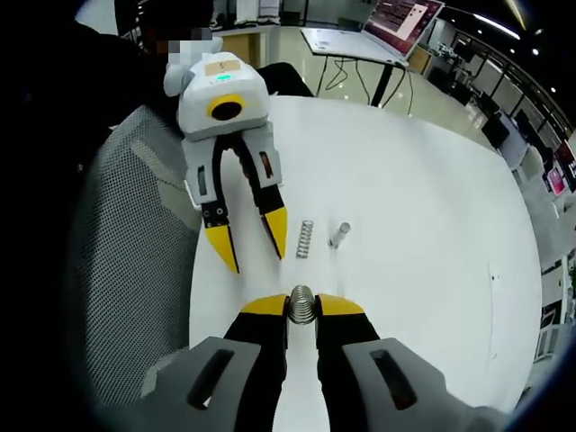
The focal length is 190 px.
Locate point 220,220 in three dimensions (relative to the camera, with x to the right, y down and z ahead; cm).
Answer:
(-6.4, 0.5, 15.6)

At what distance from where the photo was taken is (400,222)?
0.28 m

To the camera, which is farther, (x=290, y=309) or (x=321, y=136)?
(x=321, y=136)

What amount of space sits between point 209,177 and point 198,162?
0.02 m

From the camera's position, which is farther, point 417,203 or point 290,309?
point 417,203

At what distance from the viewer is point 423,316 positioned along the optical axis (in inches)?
8.17

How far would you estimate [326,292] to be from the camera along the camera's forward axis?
0.741 feet

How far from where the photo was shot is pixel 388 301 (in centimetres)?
22.1

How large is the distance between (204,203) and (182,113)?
7.8 centimetres

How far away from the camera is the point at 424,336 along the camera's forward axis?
0.19 m

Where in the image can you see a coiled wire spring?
(303, 301)

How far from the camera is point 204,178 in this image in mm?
151

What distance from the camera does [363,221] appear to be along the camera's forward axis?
0.902ft

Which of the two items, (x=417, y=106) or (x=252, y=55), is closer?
(x=252, y=55)

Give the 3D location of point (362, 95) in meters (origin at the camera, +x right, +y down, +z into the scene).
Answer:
(0.748, -1.313, 1.735)

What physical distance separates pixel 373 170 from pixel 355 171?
0.125 ft

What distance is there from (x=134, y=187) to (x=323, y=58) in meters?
2.98

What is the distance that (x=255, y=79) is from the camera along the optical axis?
0.10m
